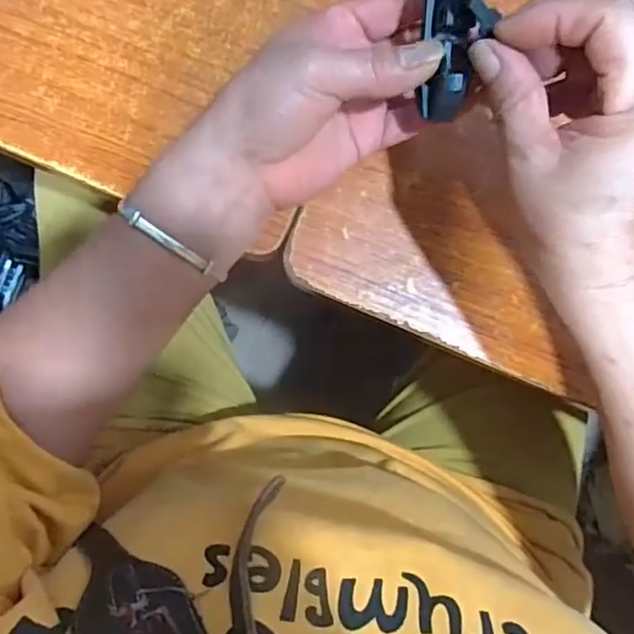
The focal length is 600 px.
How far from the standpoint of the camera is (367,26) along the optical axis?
309 millimetres

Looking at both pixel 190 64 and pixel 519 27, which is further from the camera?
pixel 190 64

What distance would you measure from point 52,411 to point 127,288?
6.9 centimetres

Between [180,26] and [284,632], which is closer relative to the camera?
[284,632]

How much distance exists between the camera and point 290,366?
38.37 inches

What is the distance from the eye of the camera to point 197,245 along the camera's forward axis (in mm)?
297

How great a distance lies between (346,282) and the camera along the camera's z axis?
0.375 m

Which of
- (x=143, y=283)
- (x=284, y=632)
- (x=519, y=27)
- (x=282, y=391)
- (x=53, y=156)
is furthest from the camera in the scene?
(x=282, y=391)

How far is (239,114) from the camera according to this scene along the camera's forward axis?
10.94 inches

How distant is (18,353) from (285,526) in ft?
0.492

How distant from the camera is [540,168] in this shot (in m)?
0.258

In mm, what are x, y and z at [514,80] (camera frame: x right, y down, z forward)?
(84, -102, 264)

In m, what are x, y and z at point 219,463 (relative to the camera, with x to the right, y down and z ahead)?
(-0.063, 0.094, 0.383)

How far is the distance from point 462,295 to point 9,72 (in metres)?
0.320

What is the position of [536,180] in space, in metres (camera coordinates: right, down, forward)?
(0.093, -0.058, 0.259)

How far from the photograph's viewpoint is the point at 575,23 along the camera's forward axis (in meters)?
0.244

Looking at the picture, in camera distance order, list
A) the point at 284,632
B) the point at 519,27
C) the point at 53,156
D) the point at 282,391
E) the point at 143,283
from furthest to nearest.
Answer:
the point at 282,391
the point at 53,156
the point at 143,283
the point at 519,27
the point at 284,632

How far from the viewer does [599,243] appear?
10.18 inches

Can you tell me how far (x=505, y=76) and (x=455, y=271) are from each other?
13.9 centimetres

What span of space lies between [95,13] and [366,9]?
0.186 m

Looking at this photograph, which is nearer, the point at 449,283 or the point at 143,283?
the point at 143,283

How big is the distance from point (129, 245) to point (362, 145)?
131 millimetres

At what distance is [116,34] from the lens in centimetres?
38.1
